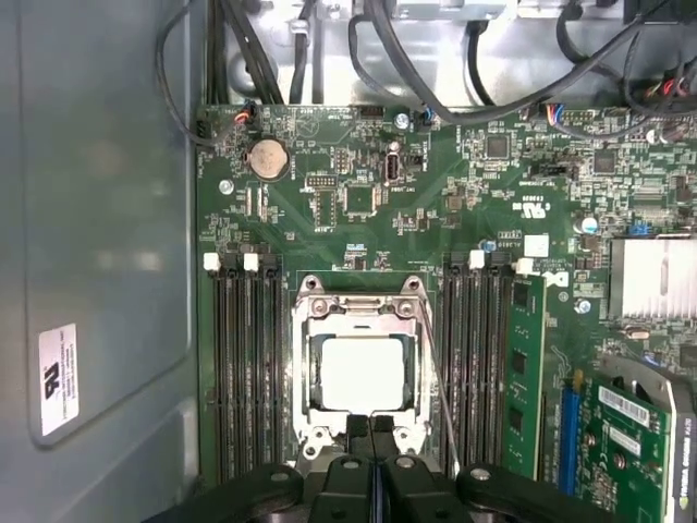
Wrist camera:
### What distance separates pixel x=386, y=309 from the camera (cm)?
23.3 cm

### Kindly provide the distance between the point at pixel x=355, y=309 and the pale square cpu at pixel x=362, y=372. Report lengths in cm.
3.3 cm

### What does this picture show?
It shows the inside of a computer seen from above, with a gripper held over the processor area of its circuit board.

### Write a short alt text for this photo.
A black gripper reaches toward the processor socket on a green motherboard inside an open computer case.

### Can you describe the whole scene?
A green motherboard sits inside an open metal computer case, with a shiny square processor in a metal socket frame and dark memory slots on both sides. Black cables run along the top, a grey metal panel with a white label is on the left, and a silver heatsink and another green circuit board are on the right. The black jaws of a gripper come in from the bottom, near the socket.

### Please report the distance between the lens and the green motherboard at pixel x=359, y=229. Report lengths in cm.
23.4 cm

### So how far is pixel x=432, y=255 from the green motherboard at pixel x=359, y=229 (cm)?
4.2 cm

